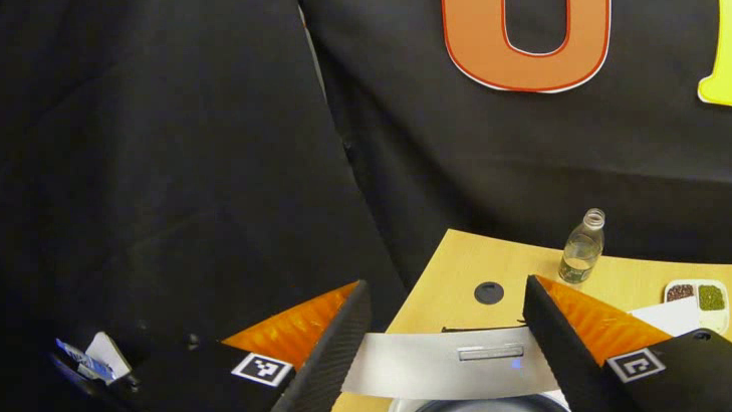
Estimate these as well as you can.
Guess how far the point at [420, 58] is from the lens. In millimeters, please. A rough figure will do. 473
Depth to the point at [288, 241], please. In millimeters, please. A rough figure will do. 703
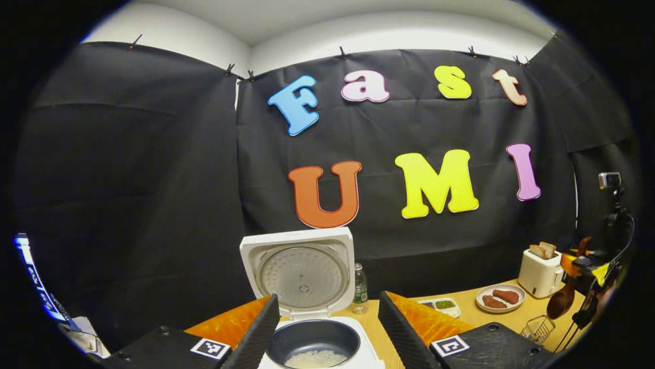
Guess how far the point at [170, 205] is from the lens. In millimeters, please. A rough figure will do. 623
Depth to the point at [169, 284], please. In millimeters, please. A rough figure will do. 529
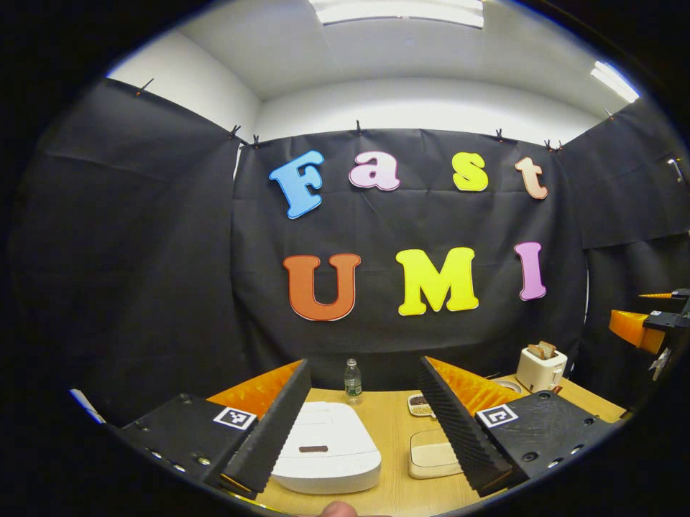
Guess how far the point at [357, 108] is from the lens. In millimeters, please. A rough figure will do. 1263
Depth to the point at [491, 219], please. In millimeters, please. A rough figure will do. 818
